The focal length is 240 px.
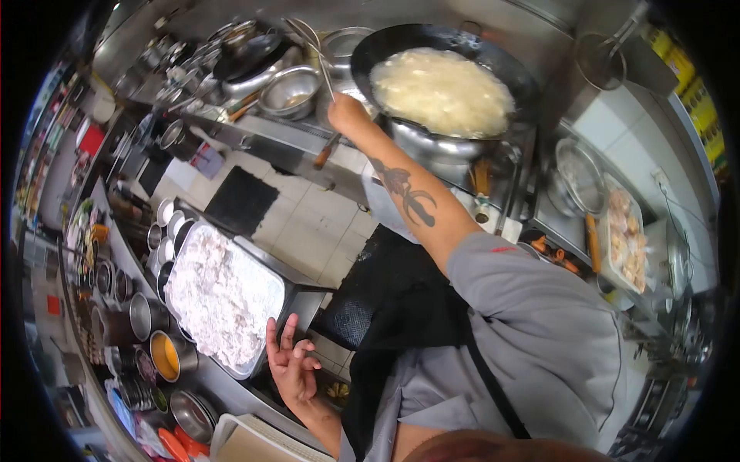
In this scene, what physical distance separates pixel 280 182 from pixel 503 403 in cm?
180.2

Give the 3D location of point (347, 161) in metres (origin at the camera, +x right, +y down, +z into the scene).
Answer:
(-0.089, -0.268, 0.831)

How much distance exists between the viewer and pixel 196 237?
647 millimetres

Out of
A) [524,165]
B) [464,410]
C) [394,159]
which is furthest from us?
[524,165]

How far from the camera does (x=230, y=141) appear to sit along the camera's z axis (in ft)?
4.979

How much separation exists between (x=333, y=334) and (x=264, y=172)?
127.6 centimetres

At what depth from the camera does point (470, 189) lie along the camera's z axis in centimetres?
82.1

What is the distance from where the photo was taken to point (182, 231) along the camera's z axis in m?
0.640

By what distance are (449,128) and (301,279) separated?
1.277 meters

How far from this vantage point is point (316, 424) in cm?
31.6

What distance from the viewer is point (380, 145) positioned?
36.0 centimetres

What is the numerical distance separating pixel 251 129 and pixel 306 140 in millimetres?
303

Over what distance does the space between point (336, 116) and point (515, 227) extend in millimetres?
664

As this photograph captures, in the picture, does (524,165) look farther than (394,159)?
Yes

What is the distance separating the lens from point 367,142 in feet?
1.198

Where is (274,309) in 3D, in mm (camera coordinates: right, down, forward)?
(-265, 201, 581)

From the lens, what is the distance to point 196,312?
1.688 ft

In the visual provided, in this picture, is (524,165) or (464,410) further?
(524,165)

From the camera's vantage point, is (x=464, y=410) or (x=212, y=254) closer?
(x=464, y=410)

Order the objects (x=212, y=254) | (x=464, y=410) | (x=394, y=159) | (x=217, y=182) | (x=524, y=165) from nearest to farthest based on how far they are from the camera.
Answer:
(x=464, y=410), (x=394, y=159), (x=212, y=254), (x=524, y=165), (x=217, y=182)

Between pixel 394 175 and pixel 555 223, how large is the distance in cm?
66.5

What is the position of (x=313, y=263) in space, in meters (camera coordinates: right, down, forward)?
(-0.395, 0.188, 1.557)

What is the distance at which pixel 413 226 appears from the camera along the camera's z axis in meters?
0.370
